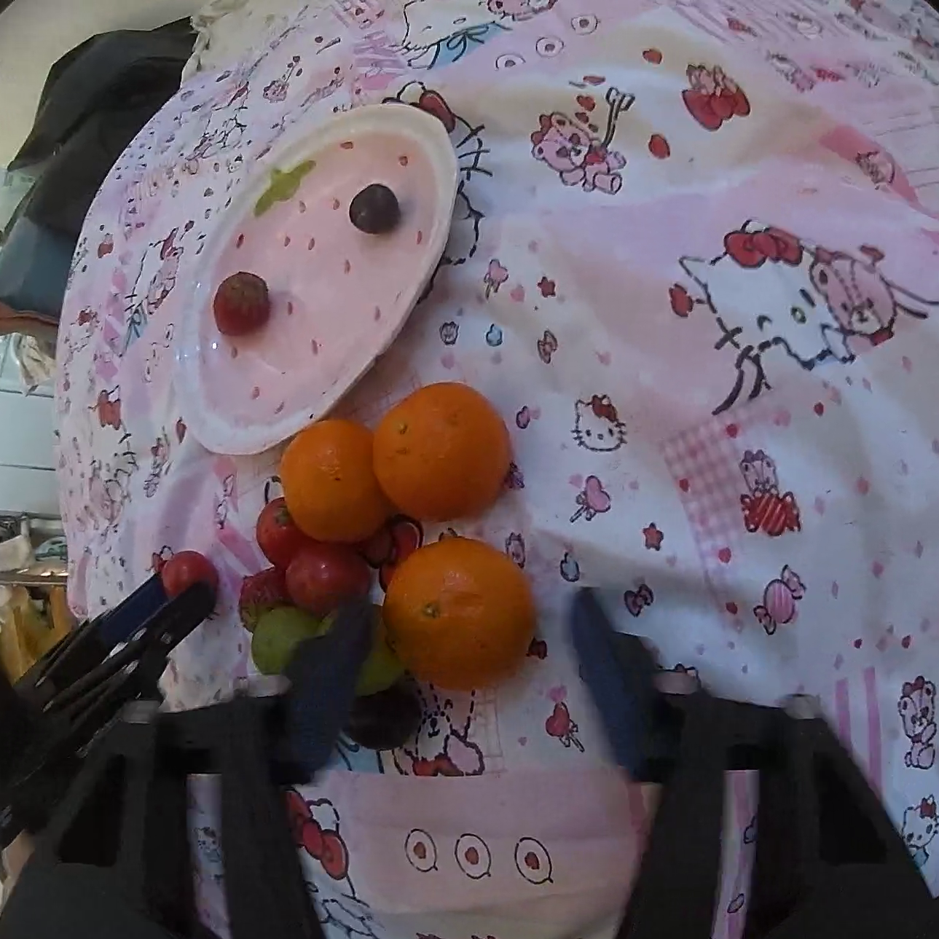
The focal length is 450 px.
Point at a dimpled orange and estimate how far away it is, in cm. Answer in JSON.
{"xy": [457, 615], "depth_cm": 10.8}
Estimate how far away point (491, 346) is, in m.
0.149
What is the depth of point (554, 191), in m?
0.145
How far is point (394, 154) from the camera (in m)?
0.180
